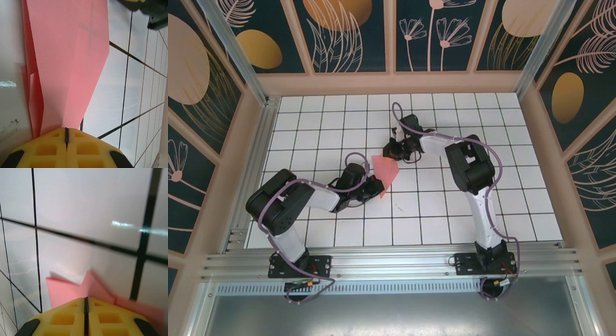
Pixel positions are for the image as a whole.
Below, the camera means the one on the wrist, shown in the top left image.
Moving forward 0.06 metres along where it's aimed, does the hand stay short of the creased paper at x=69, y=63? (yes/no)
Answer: no
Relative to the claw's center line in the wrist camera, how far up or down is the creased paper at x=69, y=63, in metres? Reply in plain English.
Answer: In the eye-in-hand camera, the up/down gap between the gripper's aim and the creased paper at x=69, y=63 is 0.042 metres up.
